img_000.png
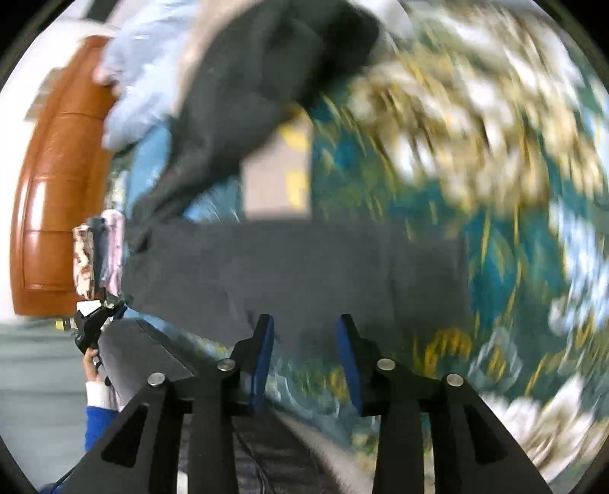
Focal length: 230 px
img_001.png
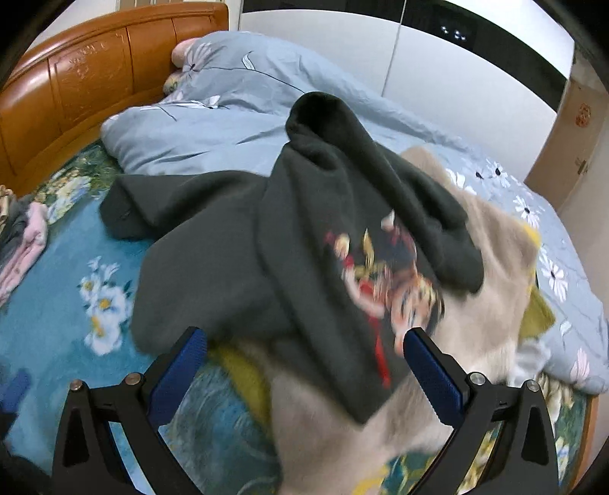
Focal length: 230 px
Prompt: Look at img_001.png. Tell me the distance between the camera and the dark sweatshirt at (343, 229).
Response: 15.4 centimetres.

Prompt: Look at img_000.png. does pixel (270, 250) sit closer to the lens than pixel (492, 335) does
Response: No.

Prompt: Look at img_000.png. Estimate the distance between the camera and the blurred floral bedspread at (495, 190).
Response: 13.7 centimetres.

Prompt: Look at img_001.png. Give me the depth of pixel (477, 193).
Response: 48.6 centimetres.

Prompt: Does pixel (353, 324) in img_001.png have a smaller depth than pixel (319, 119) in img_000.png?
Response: Yes.

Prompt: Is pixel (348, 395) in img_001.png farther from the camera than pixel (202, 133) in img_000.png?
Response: No.

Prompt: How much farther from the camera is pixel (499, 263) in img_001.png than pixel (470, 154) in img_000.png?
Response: 5.6 centimetres.

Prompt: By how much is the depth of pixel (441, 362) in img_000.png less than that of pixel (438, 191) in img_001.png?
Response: 3.0 centimetres.

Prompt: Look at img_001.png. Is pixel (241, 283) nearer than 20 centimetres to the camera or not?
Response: Yes.

